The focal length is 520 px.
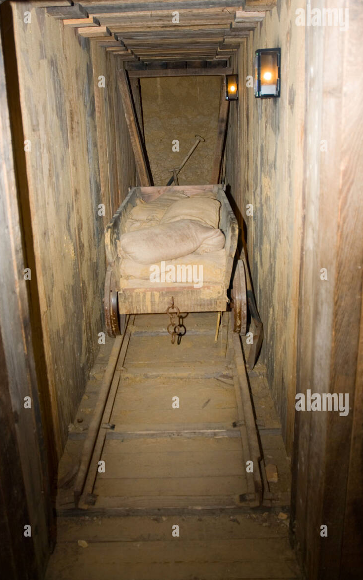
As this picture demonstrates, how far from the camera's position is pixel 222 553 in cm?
332

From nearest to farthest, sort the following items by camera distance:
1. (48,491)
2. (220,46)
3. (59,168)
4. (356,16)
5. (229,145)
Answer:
(356,16)
(48,491)
(59,168)
(220,46)
(229,145)

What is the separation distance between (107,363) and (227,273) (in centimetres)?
183

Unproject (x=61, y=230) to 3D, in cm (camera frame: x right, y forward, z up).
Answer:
(-101, 434, 50)

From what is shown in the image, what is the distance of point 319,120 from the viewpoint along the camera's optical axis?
2.34 meters

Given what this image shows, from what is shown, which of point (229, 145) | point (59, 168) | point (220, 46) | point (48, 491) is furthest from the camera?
point (229, 145)

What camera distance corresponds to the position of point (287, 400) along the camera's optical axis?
403 centimetres

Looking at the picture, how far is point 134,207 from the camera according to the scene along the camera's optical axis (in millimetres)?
6694

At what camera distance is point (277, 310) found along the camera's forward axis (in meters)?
4.51

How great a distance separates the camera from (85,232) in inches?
211

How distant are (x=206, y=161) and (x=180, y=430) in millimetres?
8075

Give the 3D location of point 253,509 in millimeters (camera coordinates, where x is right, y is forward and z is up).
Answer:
(502, 3602, -1538)

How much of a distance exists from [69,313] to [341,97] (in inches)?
122

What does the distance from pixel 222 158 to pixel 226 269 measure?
22.1 ft

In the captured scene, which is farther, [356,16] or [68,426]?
[68,426]

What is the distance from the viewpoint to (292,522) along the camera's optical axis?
3.29 meters

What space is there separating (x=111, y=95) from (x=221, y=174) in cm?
420

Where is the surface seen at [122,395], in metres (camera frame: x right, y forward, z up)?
(-0.58, 5.01, -1.03)

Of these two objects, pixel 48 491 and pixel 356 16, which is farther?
pixel 48 491

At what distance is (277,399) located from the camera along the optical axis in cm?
455

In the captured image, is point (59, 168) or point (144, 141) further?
point (144, 141)

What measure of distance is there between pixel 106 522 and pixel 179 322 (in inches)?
71.0

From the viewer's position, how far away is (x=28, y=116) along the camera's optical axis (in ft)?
11.5
